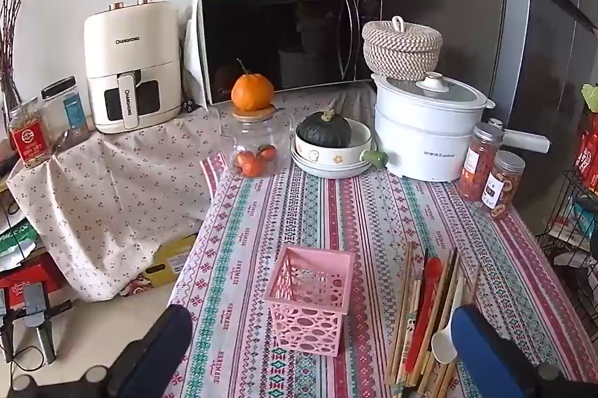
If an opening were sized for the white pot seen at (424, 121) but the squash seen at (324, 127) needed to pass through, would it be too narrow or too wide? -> too wide
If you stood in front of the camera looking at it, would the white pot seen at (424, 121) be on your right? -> no
